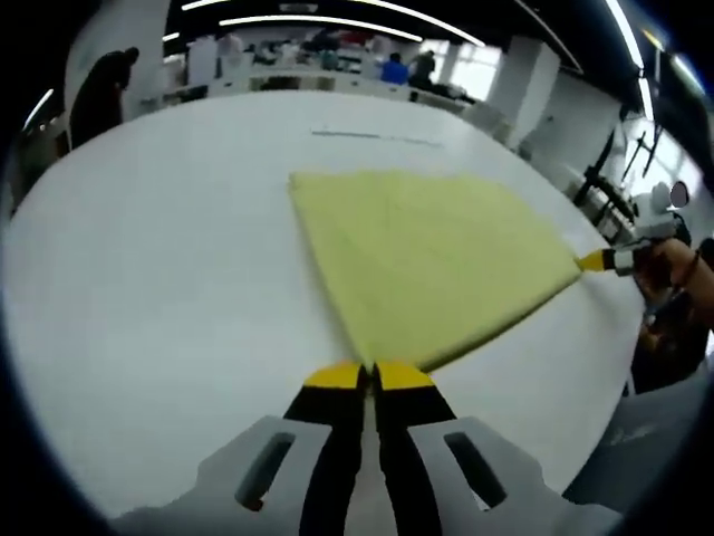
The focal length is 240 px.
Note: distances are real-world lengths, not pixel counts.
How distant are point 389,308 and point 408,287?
0.024 metres

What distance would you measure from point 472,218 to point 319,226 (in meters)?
0.169

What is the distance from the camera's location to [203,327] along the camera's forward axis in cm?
11.9

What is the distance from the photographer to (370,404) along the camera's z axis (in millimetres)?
108

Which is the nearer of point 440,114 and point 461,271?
point 461,271

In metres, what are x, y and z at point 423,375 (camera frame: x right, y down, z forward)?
(0.025, 0.050, 0.094)

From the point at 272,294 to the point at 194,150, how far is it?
0.327 m

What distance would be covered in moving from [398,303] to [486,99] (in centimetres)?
520.0

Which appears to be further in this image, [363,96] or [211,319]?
[363,96]

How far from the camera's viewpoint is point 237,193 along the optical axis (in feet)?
0.705

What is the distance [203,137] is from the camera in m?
0.317

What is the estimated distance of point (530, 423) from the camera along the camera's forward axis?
10.7cm

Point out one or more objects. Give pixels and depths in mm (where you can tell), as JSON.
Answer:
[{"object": "white table", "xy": [156, 279]}, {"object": "yellow garment", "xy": [430, 262], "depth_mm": 181}]

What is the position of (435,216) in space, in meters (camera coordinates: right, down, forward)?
(0.071, -0.047, 0.231)

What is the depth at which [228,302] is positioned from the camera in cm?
13.6

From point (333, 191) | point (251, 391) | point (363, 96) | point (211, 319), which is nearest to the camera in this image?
point (251, 391)

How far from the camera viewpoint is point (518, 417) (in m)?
0.111

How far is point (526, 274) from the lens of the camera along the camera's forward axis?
19.8 cm
